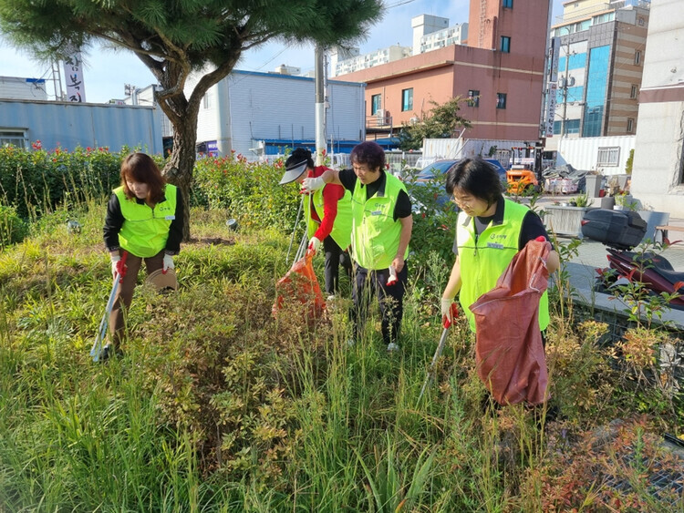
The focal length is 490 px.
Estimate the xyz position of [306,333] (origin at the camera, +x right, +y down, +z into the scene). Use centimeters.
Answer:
(-18, 39, 254)

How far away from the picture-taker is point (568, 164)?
3022cm

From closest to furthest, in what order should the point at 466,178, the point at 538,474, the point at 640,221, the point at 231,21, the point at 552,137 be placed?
the point at 538,474 < the point at 466,178 < the point at 640,221 < the point at 231,21 < the point at 552,137

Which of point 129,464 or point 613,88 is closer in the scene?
point 129,464

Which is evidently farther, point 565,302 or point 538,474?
point 565,302

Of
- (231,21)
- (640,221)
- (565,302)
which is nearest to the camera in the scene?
(565,302)

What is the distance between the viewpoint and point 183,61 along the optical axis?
4941 millimetres

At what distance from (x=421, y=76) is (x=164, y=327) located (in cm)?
3659

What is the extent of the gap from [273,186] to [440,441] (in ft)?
17.1

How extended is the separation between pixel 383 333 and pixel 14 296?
122 inches

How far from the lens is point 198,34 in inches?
154

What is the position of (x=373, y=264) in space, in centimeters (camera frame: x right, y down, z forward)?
(21, 6, 336)

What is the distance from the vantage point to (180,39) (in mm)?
4008

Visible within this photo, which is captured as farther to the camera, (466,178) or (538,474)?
(466,178)

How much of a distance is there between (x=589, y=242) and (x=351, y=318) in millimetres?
6615

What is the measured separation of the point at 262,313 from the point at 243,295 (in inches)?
7.3

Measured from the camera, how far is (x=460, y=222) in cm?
259

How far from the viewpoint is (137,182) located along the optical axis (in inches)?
134

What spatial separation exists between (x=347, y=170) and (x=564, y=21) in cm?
7813

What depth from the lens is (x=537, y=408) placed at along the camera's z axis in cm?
215

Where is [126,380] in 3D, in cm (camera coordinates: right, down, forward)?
(-103, 59, 236)

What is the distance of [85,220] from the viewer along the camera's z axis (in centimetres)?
651

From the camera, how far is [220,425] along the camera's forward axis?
2.18 meters
